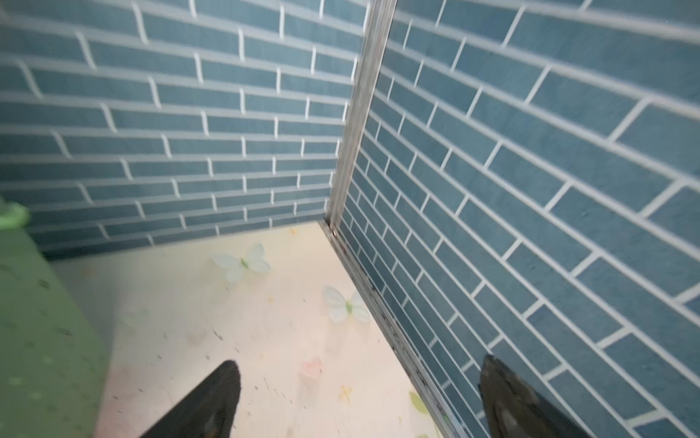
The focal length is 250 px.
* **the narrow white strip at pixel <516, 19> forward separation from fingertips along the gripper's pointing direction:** 0.312 m.
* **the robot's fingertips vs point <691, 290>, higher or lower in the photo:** Lower.
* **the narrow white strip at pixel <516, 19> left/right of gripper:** Right.
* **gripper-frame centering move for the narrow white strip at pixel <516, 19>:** Right: 0.199 m, up: 0.166 m.
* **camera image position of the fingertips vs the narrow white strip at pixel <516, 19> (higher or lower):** Lower.
